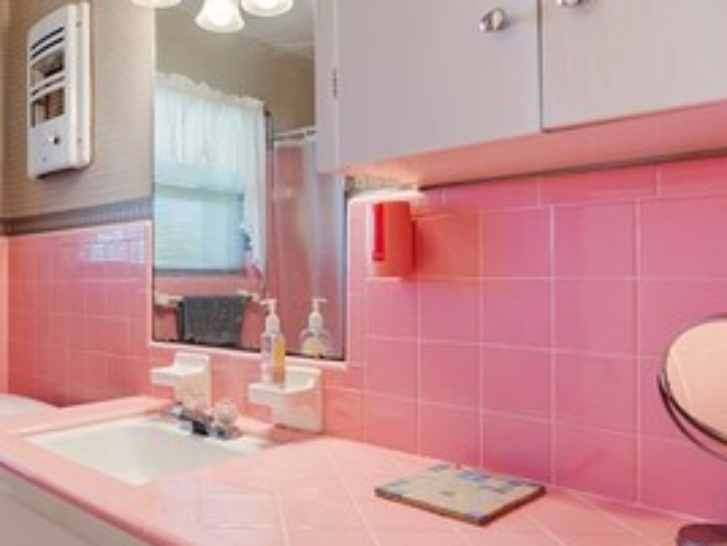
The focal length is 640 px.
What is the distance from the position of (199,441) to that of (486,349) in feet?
1.98

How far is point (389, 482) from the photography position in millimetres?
1036

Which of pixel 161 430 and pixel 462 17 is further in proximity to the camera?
pixel 161 430

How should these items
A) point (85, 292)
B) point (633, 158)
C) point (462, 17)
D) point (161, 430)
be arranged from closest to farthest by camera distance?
point (462, 17) → point (633, 158) → point (161, 430) → point (85, 292)

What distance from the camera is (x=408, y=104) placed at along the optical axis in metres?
0.92

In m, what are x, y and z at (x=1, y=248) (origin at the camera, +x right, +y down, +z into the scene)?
(-1.33, -0.09, 2.08)

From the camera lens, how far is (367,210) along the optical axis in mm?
1286

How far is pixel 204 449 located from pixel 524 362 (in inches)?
25.1

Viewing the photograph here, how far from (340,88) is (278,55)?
0.48 meters

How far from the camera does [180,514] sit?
811 mm

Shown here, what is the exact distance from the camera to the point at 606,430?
3.46 ft

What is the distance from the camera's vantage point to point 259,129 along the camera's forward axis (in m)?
1.45

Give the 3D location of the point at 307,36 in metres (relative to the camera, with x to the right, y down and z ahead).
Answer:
(-0.13, -0.48, 1.33)

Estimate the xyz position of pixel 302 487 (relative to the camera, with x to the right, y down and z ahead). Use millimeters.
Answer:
(-106, 329, 980)

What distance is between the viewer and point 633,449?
1.04 meters

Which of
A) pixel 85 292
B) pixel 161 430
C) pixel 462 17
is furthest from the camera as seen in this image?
pixel 85 292

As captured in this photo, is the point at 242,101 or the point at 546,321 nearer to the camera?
the point at 546,321

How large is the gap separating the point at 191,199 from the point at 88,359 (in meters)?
0.64

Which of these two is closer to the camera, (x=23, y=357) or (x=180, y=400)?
(x=180, y=400)

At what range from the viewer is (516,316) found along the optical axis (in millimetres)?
1125

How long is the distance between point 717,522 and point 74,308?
63.5 inches

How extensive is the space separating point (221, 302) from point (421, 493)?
742mm

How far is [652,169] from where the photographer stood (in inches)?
40.8
